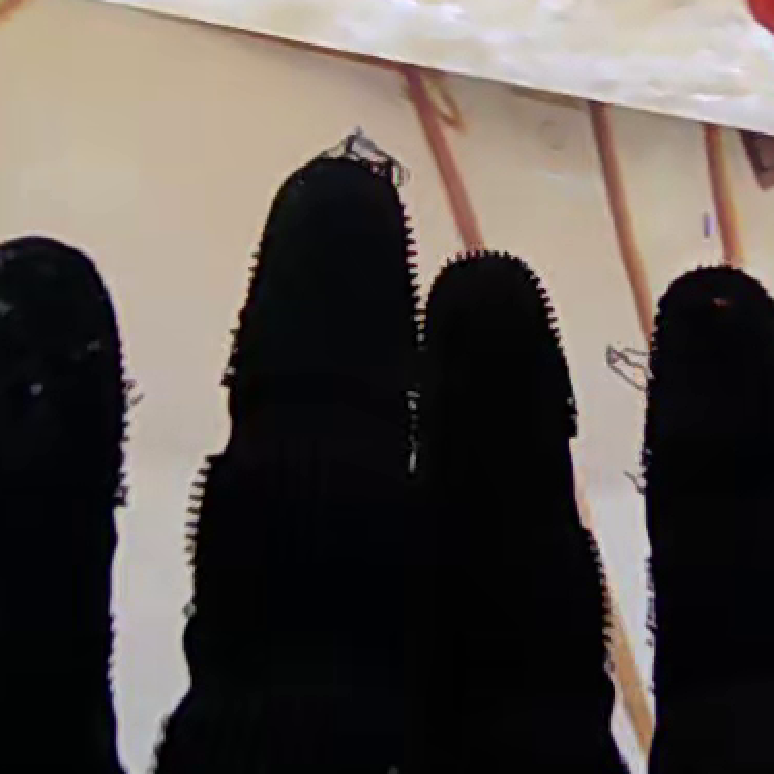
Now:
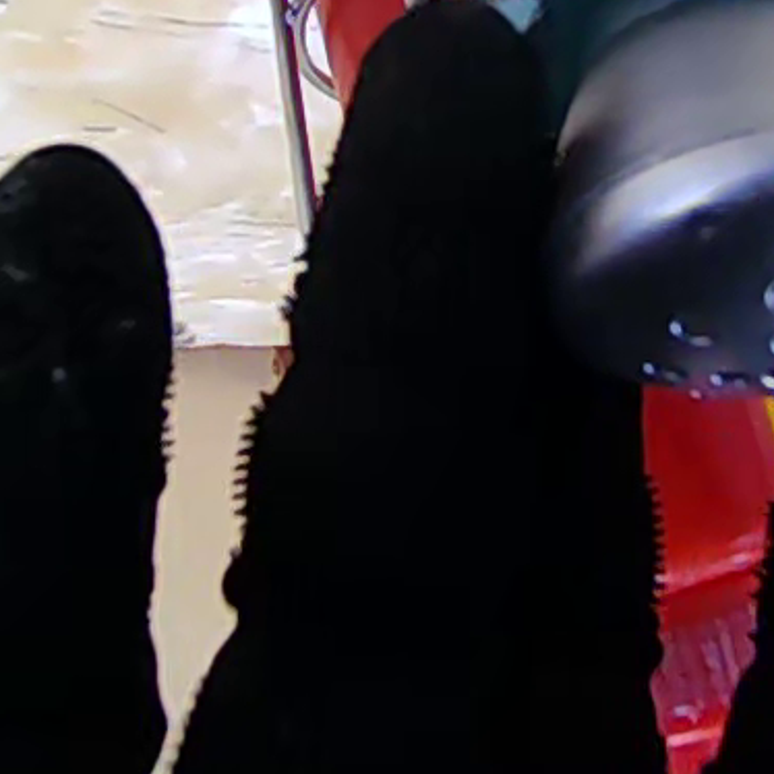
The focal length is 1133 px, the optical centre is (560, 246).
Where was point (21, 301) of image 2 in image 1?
on the gripper
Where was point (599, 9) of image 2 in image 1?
moved
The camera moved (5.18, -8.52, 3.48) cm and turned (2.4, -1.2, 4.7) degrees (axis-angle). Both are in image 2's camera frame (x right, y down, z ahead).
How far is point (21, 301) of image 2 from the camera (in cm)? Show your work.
Match in image 1: it moves with the camera, so can't triangulate
Depth by eye ≈ 9.1 cm
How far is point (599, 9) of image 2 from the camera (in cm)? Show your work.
Match in image 1: it moved, so can't triangulate
Depth by eye ≈ 10.3 cm
